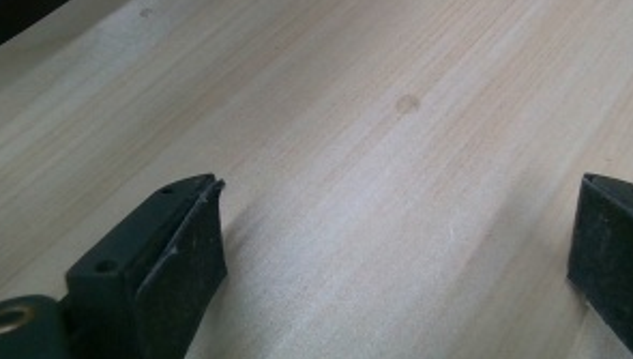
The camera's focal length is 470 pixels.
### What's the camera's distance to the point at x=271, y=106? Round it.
Around 0.13 m.

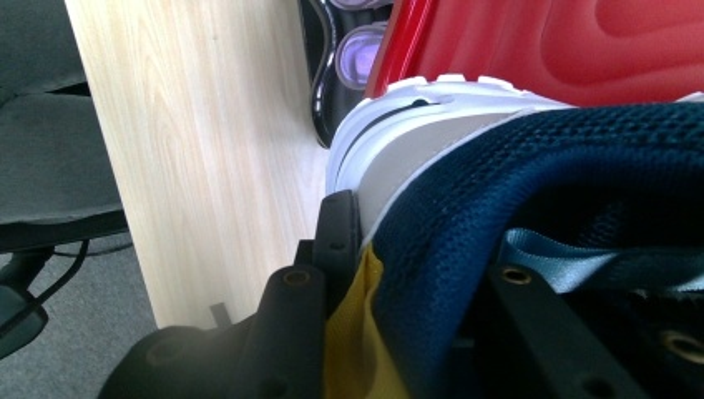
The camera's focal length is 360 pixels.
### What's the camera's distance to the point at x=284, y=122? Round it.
Around 0.48 m.

